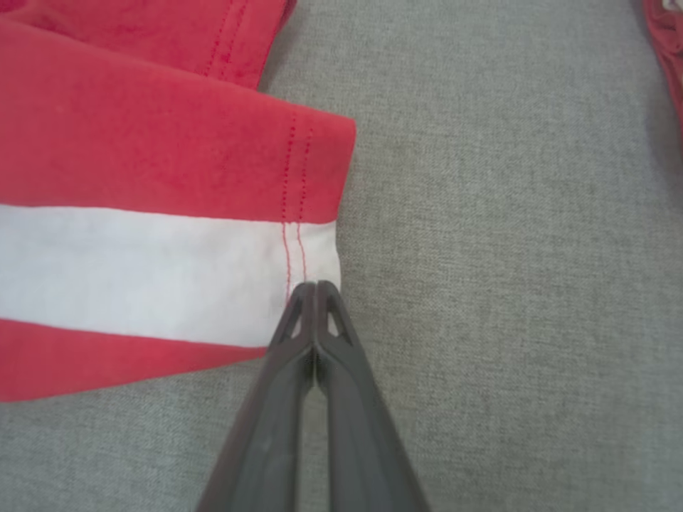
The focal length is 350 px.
Q1. Figure out whether the surface at column 276, row 29 or the surface at column 536, row 404 is nearer the camera.
A1. the surface at column 536, row 404

Q2. I need the actual distance from the surface at column 430, row 385 to the surface at column 349, row 251, not the on-screen one. A rough figure will do.
A2. roughly 53 mm

Q3. How far from the camera would you say the surface at column 519, row 359 is? A rough figure will do.
A3. roughly 113 mm

Q4. I'd like the distance from the camera to the surface at column 349, row 251. A rough figure will do.
A4. roughly 126 mm

Q5. So how far away from us is the surface at column 430, row 385 in this picture? A rough figure will do.
A5. roughly 111 mm

